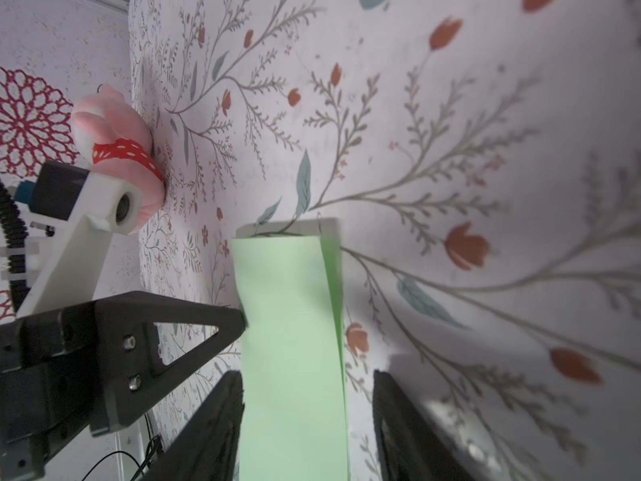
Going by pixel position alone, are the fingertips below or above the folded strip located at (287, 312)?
below

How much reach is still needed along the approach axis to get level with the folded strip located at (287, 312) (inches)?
1.9 in

